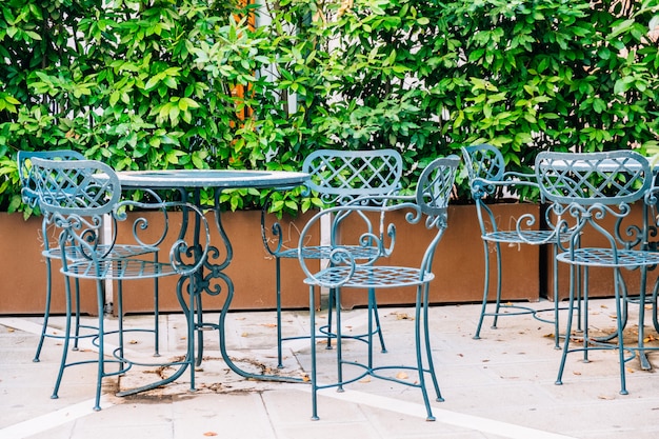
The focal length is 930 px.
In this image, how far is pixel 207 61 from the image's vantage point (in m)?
5.86

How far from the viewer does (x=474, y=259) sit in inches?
252

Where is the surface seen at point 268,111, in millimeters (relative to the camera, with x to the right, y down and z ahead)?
(-406, -728, 6254)

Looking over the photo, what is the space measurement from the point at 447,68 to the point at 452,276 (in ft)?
4.68

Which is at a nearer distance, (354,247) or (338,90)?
(354,247)

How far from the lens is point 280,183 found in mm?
4273

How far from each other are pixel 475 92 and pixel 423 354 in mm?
1987

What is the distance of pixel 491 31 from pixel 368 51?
817 mm

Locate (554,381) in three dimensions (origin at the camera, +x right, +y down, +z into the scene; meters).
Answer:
(1.09, 0.78, 4.51)

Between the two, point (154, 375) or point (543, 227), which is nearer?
point (154, 375)

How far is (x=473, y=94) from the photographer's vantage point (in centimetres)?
626

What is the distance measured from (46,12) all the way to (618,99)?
3.90 metres

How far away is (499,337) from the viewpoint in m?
5.51

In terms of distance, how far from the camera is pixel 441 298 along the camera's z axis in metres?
6.42

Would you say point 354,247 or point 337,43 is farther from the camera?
point 337,43

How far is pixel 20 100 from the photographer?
243 inches

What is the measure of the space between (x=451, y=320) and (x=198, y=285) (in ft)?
6.73

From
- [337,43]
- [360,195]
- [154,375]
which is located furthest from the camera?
[337,43]

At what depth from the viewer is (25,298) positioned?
6.08 m

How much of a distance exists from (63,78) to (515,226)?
318cm

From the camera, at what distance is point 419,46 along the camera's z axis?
21.1 feet

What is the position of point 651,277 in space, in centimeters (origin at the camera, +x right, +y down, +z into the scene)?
(230, 41, 667)

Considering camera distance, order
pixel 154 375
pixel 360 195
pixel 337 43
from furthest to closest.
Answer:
pixel 337 43, pixel 360 195, pixel 154 375
